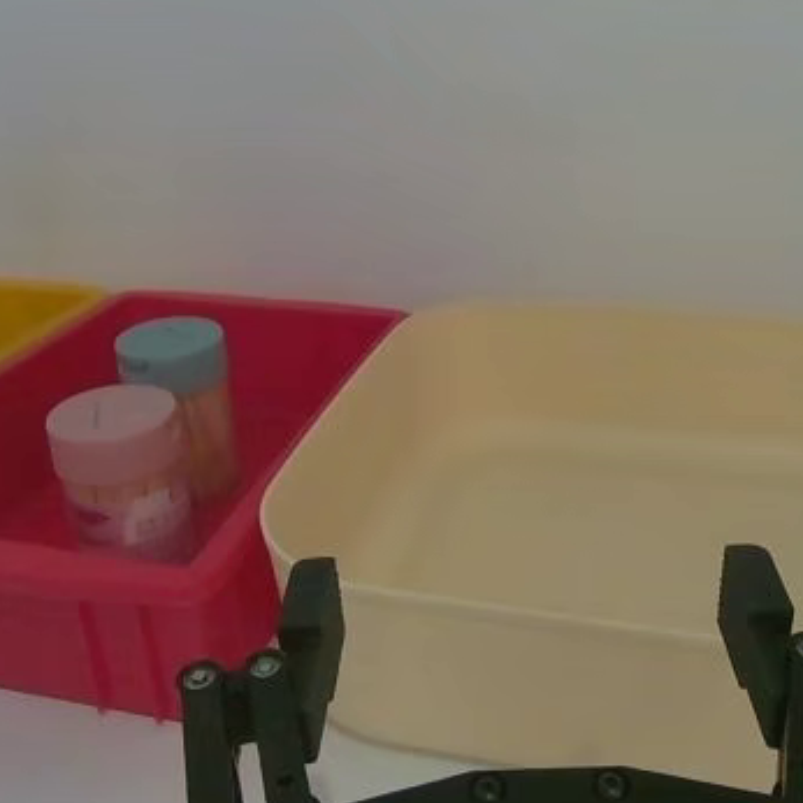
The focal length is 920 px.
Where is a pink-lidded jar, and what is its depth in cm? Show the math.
Location: (119, 444)
Opposite edges: (64, 482), (186, 470)
Size in pixels = √((186 − 64)² + (482 − 470)²) = 123 px
Physical size ≈ 4.6 cm
Distance = focal length × physical size / size in pixels = 920 × 4.6 / 123 = 34.4 cm
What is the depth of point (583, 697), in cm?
27.0
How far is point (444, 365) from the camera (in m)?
0.49
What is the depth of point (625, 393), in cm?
50.0
